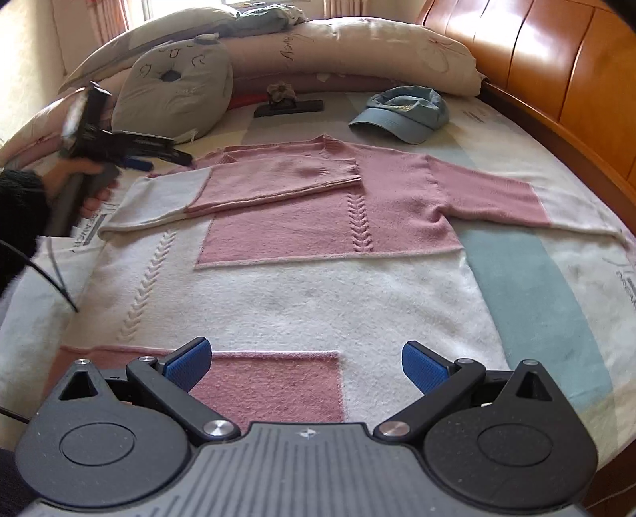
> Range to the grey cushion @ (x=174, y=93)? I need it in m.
Around 0.543 m.
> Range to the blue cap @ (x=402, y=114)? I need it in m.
Around 0.520 m.
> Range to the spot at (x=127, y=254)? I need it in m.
Around 0.319 m.
